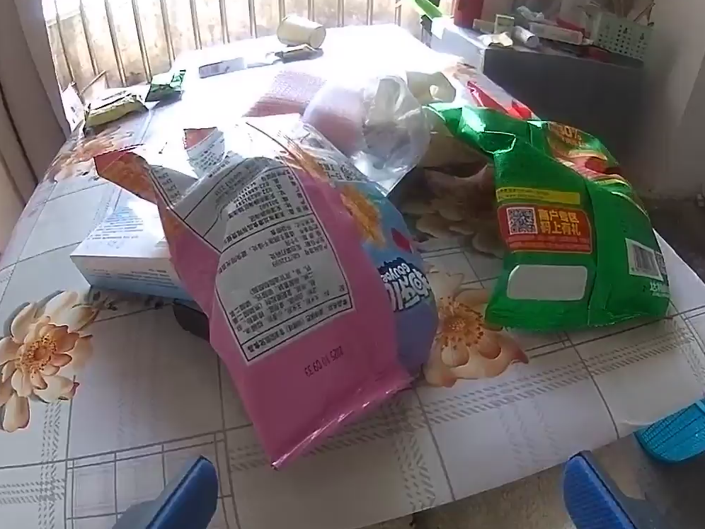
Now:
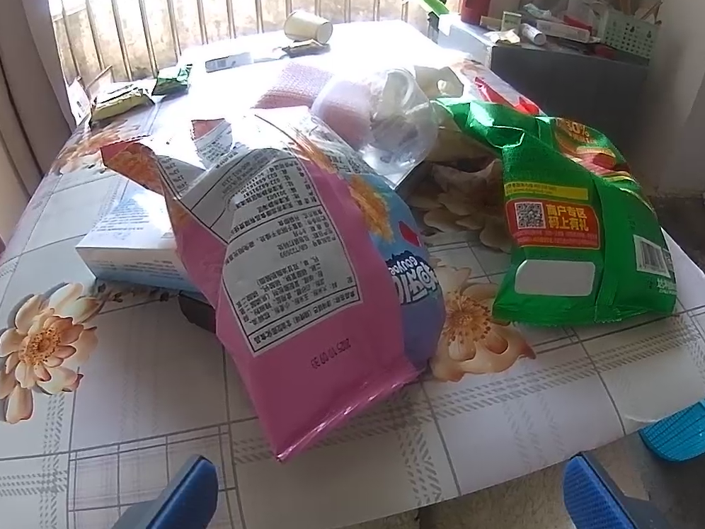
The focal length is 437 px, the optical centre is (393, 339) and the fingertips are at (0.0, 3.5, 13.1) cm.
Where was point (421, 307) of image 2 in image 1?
[413, 314]
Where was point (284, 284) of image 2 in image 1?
[276, 293]
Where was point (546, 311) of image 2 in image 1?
[539, 316]
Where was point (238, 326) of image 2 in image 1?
[232, 335]
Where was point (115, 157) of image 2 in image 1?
[109, 166]
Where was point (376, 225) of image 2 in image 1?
[368, 232]
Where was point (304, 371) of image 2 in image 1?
[297, 379]
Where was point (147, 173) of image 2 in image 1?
[140, 182]
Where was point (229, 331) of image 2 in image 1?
[223, 339]
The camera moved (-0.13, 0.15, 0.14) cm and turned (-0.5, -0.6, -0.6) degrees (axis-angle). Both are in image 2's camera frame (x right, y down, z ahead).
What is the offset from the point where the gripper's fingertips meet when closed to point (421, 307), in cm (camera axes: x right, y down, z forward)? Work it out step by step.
Match in image 1: (413, 314)
Lens distortion: small
With the camera's turn undone = (413, 314) rotated by (0.5, 0.6, 0.6) degrees = (418, 310)
Parallax in x = 418 - 421 = -3 px, too small to triangulate
Depth ≈ 20.9 cm
Right of the camera = (x - centre x) * depth / focal length = (421 - 393) * 20.9 / 437 = 1.3 cm
Down from the camera = (y - centre y) * depth / focal length = (307 - 339) * 20.9 / 437 = -1.5 cm
From the fingertips = (right, down, depth) - fingertips = (1.3, -1.5, 20.9) - (0.0, 3.5, 13.1) = (1.3, -5.0, 7.8) cm
Would the fingertips close on that exact spot? no
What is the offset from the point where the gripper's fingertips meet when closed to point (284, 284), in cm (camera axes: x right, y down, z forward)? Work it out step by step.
Match in image 1: (276, 293)
Lens distortion: small
With the camera's turn undone = (276, 293) rotated by (0.5, 0.6, 0.6) degrees = (281, 288)
Parallax in y = 288 - 284 = 4 px, too small to triangulate
Depth ≈ 15.7 cm
Right of the camera = (x - centre x) * depth / focal length = (284 - 393) * 15.7 / 437 = -3.9 cm
Down from the camera = (y - centre y) * depth / focal length = (284 - 339) * 15.7 / 437 = -2.0 cm
From the fingertips = (right, down, depth) - fingertips = (-3.9, -2.0, 15.7) - (0.0, 3.5, 13.1) = (-3.9, -5.5, 2.6) cm
Would the fingertips close on that exact spot? no
